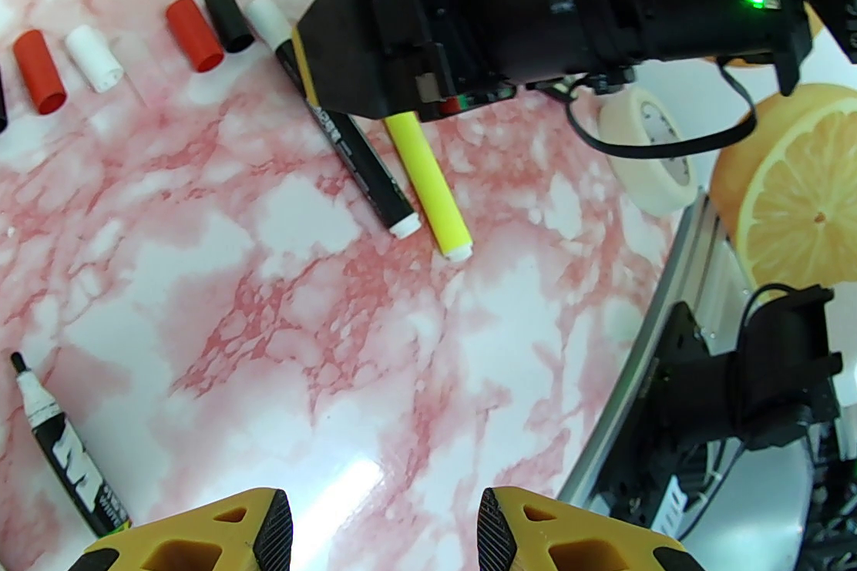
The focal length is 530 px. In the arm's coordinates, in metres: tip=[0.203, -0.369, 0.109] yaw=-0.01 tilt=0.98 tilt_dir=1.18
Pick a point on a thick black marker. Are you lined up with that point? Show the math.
Thick black marker: at (73, 466)
Spot straight below the gripper: (220, 474)
Offset right in the image ≈ -0.056 m
Offset up in the image ≈ -0.003 m
Image right, in the arm's axes = (cos(yaw), sin(yaw)) = (cos(-0.01), sin(-0.01)) = (1.000, -0.010)
Image up, in the arm's axes = (-sin(yaw), cos(yaw)) = (0.010, 1.000)
Move = offset right * image right + offset up * image up = -0.056 * (1.000, -0.010) + (-0.003) * (0.010, 1.000) = (-0.056, -0.002) m
Target = tip + move = (0.203, -0.369) + (-0.056, -0.002) = (0.147, -0.371) m
Distance to move = sqrt((-0.056)^2 + (-0.002)^2) = 0.056 m
Lined up (within 0.02 m)? 0.056 >= 0.02, so no
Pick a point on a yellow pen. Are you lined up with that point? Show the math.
Yellow pen: at (412, 146)
Spot straight below the gripper: (220, 474)
Offset right in the image ≈ 0.080 m
Offset up in the image ≈ 0.159 m
Image right, in the arm's axes = (cos(yaw), sin(yaw)) = (cos(-0.01), sin(-0.01)) = (1.000, -0.010)
Image up, in the arm's axes = (-sin(yaw), cos(yaw)) = (0.010, 1.000)
Move = offset right * image right + offset up * image up = 0.080 * (1.000, -0.010) + 0.159 * (0.010, 1.000) = (0.082, 0.158) m
Target = tip + move = (0.203, -0.369) + (0.082, 0.158) = (0.285, -0.211) m
Distance to move = sqrt(0.082^2 + 0.158^2) = 0.178 m
Lined up (within 0.02 m)? 0.178 >= 0.02, so no
